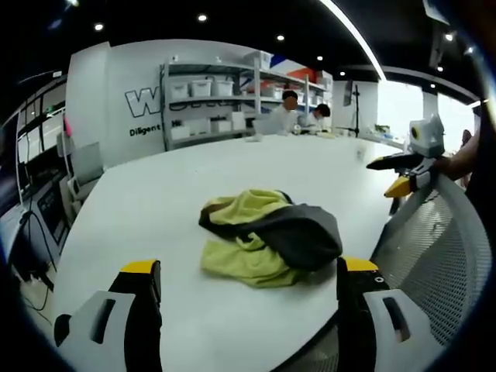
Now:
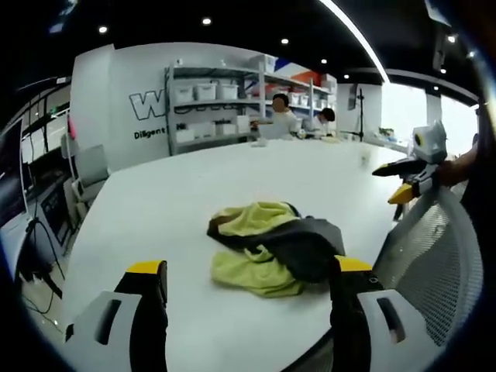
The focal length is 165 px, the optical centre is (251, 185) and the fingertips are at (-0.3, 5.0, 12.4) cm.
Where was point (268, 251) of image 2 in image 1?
[260, 239]
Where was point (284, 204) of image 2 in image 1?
[278, 193]
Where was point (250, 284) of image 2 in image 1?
[241, 273]
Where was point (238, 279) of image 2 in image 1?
[228, 268]
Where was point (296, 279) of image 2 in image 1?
[290, 267]
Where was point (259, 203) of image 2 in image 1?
[251, 191]
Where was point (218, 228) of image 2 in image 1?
[209, 217]
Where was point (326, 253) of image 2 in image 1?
[321, 240]
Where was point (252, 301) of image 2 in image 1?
[243, 291]
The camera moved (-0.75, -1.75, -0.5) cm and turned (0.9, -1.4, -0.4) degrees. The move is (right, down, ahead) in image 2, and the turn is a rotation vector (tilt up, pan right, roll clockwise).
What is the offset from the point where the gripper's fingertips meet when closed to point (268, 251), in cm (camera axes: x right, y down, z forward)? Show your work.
Match in image 1: (260, 239)
Lens distortion: small
Corrected for the turn = (260, 239) rotated by (-0.9, 1.4, 0.4) degrees = (264, 242)
Parallax in y = 242 - 251 = -9 px, too small to triangulate
Estimated depth ≈ 23.2 cm
Right of the camera ≈ 2.6 cm
Down from the camera ≈ 9.8 cm
From the fingertips = (right, down, depth) - fingertips = (2.6, 9.8, 23.2) - (-0.3, 5.0, 12.4) = (2.9, 4.8, 10.8) cm
Between the fingers? no
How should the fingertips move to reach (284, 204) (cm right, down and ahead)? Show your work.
Match in image 1: (278, 193)
Lens distortion: small
Corrected for the turn = (278, 193) rotated by (-0.9, 1.4, 0.4) degrees = (282, 196)
Parallax in y = 196 - 204 = -8 px, too small to triangulate
Estimated depth ≈ 31.5 cm
Right of the camera ≈ 6.6 cm
Down from the camera ≈ 3.8 cm
From the fingertips = (right, down, depth) - fingertips = (6.6, 3.8, 31.5) - (-0.3, 5.0, 12.4) = (6.9, -1.2, 19.1) cm
Between the fingers? no
